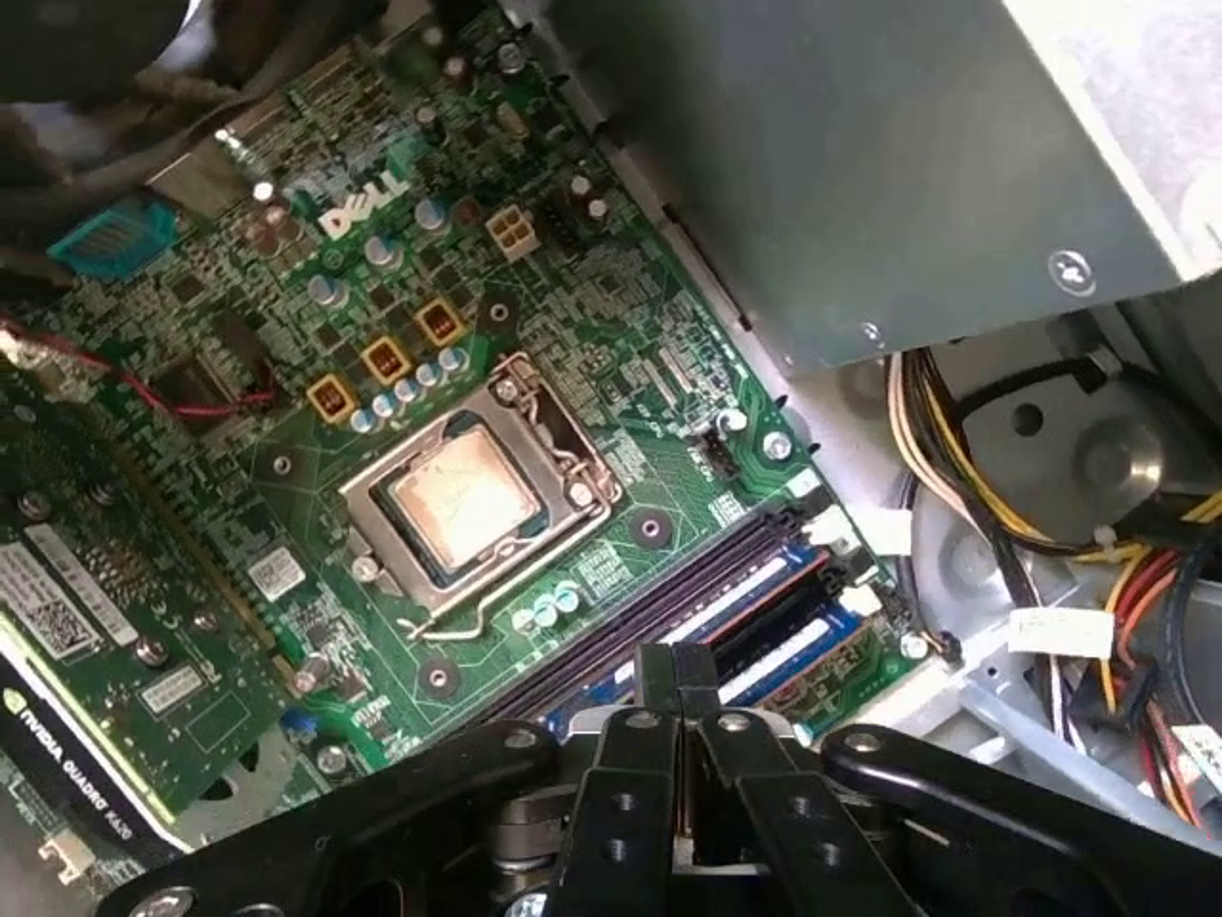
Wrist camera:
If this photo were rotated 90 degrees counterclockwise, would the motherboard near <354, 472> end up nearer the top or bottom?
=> bottom
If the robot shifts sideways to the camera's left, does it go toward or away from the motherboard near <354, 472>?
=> toward
